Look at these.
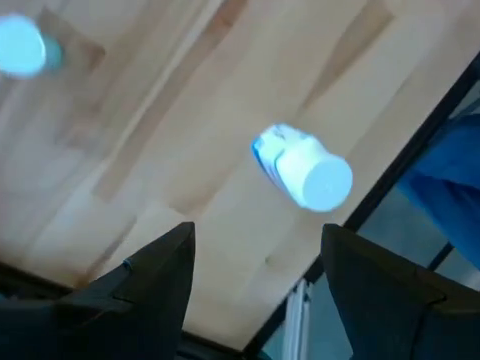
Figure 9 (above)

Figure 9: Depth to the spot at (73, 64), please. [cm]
22.2
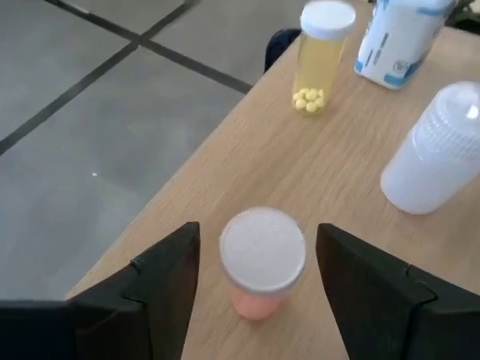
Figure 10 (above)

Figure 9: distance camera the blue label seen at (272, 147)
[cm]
25.0
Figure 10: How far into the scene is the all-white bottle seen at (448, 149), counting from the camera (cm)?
13.0
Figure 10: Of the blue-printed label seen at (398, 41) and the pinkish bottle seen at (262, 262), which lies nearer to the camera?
pinkish bottle
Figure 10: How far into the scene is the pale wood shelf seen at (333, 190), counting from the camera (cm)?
17.7
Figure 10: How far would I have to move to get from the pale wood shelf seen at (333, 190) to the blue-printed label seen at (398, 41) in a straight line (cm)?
9.9
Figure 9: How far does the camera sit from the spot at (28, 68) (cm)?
16.4
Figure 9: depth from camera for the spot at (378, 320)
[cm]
7.5
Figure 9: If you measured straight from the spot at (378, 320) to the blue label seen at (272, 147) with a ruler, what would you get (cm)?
18.4
